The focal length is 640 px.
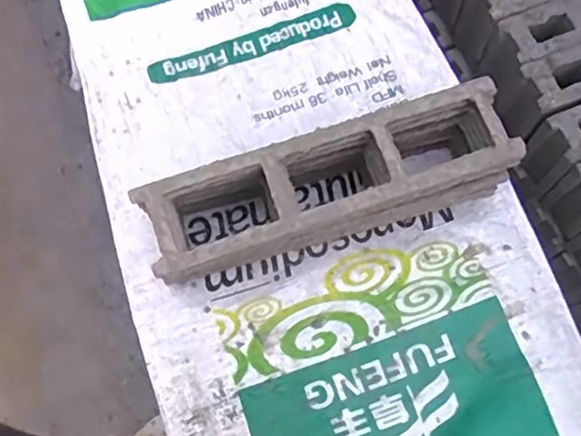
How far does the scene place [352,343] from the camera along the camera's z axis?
0.698m

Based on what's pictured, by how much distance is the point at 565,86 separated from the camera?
3.766 ft

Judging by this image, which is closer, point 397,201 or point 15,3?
point 397,201

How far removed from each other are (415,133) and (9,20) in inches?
56.14

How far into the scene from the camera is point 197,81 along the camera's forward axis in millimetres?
817

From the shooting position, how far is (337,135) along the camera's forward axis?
644 millimetres

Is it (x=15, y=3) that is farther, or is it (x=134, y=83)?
(x=15, y=3)

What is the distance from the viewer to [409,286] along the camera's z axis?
0.712m

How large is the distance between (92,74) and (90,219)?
74.7 centimetres

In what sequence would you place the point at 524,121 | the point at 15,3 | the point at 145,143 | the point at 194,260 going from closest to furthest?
the point at 194,260 < the point at 145,143 < the point at 524,121 < the point at 15,3

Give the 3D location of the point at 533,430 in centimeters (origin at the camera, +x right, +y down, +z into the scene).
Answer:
(24.9, 21.6, 65.0)

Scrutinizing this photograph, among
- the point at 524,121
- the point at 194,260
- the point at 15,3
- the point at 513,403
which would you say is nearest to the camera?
the point at 194,260

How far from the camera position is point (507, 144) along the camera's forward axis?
25.36 inches

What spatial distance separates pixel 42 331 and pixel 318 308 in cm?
92.3

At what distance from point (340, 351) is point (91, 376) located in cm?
85.9

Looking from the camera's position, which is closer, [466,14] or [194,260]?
[194,260]

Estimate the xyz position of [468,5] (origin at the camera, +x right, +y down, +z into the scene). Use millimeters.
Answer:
(350, -415, 1257)

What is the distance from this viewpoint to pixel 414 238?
2.410ft

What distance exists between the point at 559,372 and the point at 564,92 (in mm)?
646

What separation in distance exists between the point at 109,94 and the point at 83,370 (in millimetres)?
777

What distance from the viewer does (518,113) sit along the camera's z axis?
117.7 cm

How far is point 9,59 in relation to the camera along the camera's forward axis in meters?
1.683

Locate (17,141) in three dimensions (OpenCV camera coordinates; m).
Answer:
(-0.672, -0.188, 1.596)
